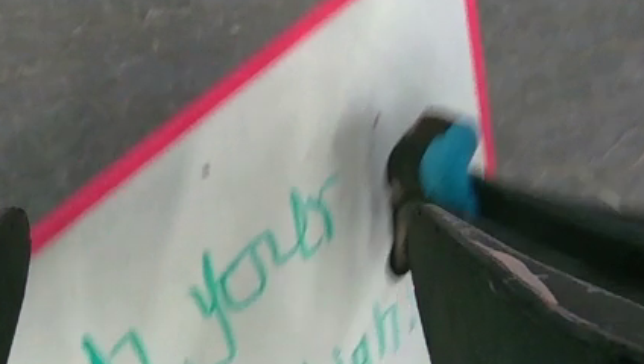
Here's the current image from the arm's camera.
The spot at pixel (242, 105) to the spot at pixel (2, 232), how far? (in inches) 5.1 inches
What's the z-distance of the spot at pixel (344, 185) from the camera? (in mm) 304 millimetres
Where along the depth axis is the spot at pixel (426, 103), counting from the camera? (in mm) 327 millimetres
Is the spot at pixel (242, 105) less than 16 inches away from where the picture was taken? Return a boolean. True
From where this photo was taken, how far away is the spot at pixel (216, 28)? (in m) 0.457 metres
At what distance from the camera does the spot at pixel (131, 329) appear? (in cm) 24.2 centimetres
